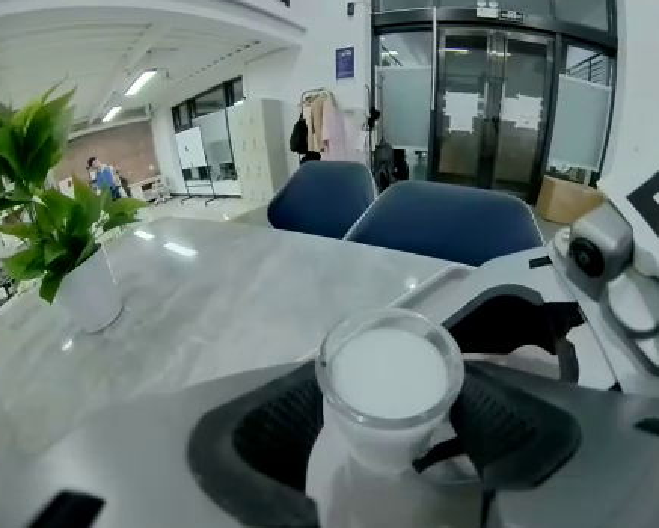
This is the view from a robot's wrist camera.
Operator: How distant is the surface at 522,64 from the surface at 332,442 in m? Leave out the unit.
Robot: 3.91
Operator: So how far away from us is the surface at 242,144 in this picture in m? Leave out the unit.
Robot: 3.60
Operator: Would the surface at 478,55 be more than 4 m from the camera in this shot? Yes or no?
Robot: No.
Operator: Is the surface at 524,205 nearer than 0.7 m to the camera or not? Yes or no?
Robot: Yes.
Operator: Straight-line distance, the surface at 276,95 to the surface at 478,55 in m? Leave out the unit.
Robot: 3.13
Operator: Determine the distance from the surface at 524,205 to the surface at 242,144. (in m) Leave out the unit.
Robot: 4.25
